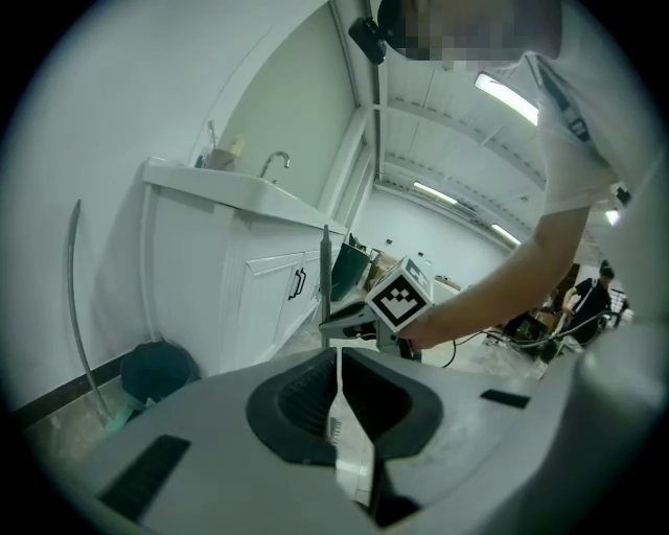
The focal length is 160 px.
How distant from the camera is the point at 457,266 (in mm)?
4524

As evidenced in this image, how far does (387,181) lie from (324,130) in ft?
13.209

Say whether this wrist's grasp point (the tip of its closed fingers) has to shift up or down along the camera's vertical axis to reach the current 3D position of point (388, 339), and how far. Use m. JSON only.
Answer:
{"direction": "down", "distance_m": 0.049}

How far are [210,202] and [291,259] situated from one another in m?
0.286

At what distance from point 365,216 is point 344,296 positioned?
3.667 metres

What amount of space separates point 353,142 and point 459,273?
5053 mm

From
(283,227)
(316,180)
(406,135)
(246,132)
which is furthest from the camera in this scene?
(406,135)

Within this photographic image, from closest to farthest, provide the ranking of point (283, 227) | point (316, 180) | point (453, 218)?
point (283, 227) < point (316, 180) < point (453, 218)

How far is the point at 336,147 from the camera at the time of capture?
175.3 centimetres

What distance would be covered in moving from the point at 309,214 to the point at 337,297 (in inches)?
59.26

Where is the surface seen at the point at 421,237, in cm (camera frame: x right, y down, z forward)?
(267.9, -94.4, 469.3)

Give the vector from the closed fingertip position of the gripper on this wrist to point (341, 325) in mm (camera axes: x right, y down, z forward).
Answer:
(-3, 43, 141)

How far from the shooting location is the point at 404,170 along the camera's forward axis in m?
3.451

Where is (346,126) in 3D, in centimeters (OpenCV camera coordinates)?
(11.2, -190.8, 173.2)

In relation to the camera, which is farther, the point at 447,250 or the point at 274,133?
the point at 447,250

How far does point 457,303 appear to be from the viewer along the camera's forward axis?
0.184 metres

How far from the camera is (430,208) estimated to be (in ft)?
14.468

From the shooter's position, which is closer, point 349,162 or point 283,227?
point 283,227

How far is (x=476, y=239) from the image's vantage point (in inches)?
167.74

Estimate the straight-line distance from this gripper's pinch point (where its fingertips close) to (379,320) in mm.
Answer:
118

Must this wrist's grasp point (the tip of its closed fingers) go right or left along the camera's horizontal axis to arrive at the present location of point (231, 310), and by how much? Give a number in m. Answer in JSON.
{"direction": "left", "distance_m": 0.226}

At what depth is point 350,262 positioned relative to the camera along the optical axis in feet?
4.912

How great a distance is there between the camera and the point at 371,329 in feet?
0.768

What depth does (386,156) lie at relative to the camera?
3.310 m

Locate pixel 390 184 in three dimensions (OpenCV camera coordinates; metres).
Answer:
(1.667, -2.649, 4.590)

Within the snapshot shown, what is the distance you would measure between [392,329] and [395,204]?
5.280 m

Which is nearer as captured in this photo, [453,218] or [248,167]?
[248,167]
